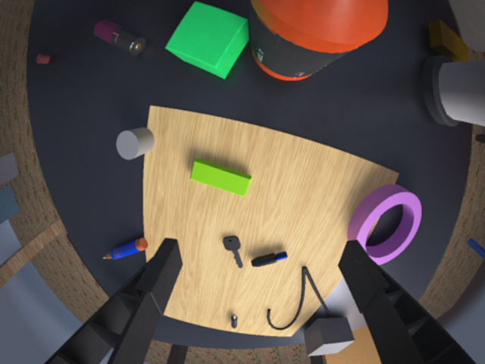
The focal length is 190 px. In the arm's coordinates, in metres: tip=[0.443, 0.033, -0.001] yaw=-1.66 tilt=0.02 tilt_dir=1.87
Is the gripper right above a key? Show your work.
Key: pixel (233, 248)
Where the gripper would land: (259, 190)
Offset right in the picture ~ -0.026 m
Offset up in the picture ~ -0.071 m
Picture right, in the arm's axes = (cos(yaw), sin(yaw)) = (cos(-1.66), sin(-1.66)) = (-0.089, -0.996)
Picture up, in the arm's axes = (-sin(yaw), cos(yaw)) = (0.996, -0.089)
Move = offset right * picture right + offset up * picture up = -0.026 * (-0.089, -0.996) + (-0.071) * (0.996, -0.089) = (-0.068, 0.032) m
Target = tip + move = (0.443, 0.033) + (-0.068, 0.032) = (0.375, 0.065) m
Length of the move = sqrt((-0.068)**2 + 0.032**2) = 0.075 m
Lined up (within 0.02 m)? 0.075 >= 0.02, so no
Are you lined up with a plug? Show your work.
Plug: pixel (268, 258)
Where the gripper would land: (259, 190)
Offset right in the picture ~ 0.014 m
Offset up in the picture ~ -0.079 m
Picture right, in the arm's axes = (cos(yaw), sin(yaw)) = (cos(-1.66), sin(-1.66)) = (-0.089, -0.996)
Picture up, in the arm's axes = (-sin(yaw), cos(yaw)) = (0.996, -0.089)
Move = offset right * picture right + offset up * picture up = 0.014 * (-0.089, -0.996) + (-0.079) * (0.996, -0.089) = (-0.080, -0.007) m
Target = tip + move = (0.443, 0.033) + (-0.080, -0.007) = (0.363, 0.026) m
Length of the move = sqrt((-0.080)**2 + (-0.007)**2) = 0.080 m
Lined up (within 0.02 m)? 0.080 >= 0.02, so no
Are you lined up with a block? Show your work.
Block: pixel (220, 177)
Where the gripper would land: (259, 190)
Offset right in the picture ~ -0.037 m
Offset up in the picture ~ 0.017 m
Picture right, in the arm's axes = (cos(yaw), sin(yaw)) = (cos(-1.66), sin(-1.66)) = (-0.089, -0.996)
Picture up, in the arm's axes = (-sin(yaw), cos(yaw)) = (0.996, -0.089)
Move = offset right * picture right + offset up * picture up = -0.037 * (-0.089, -0.996) + 0.017 * (0.996, -0.089) = (0.020, 0.035) m
Target = tip + move = (0.443, 0.033) + (0.020, 0.035) = (0.463, 0.068) m
Length of the move = sqrt(0.020**2 + 0.035**2) = 0.040 m
Lined up (within 0.02 m)? 0.040 >= 0.02, so no
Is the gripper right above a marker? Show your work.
Marker: pixel (127, 249)
Where the gripper would land: (259, 190)
Offset right in the picture ~ -0.165 m
Offset up in the picture ~ -0.084 m
Picture right, in the arm's axes = (cos(yaw), sin(yaw)) = (cos(-1.66), sin(-1.66)) = (-0.089, -0.996)
Picture up, in the arm's axes = (-sin(yaw), cos(yaw)) = (0.996, -0.089)
Move = offset right * picture right + offset up * picture up = -0.165 * (-0.089, -0.996) + (-0.084) * (0.996, -0.089) = (-0.069, 0.172) m
Target = tip + move = (0.443, 0.033) + (-0.069, 0.172) = (0.374, 0.205) m
Length of the move = sqrt((-0.069)**2 + 0.172**2) = 0.185 m
Lined up (within 0.02 m)? 0.185 >= 0.02, so no
